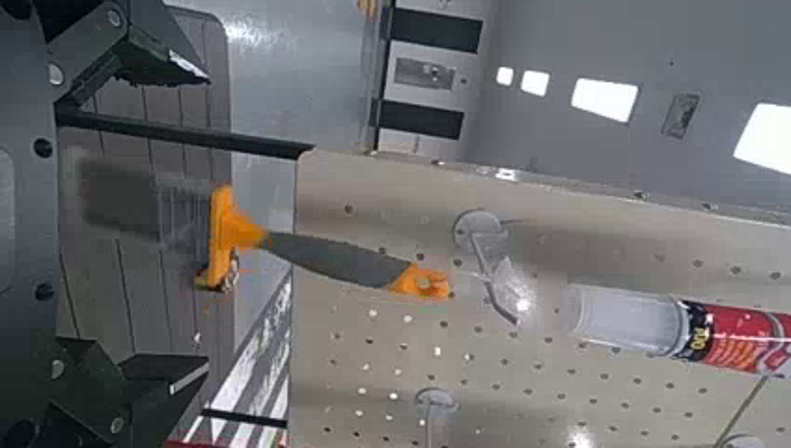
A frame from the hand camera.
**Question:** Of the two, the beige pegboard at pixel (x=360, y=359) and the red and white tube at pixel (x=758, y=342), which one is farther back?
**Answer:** The beige pegboard.

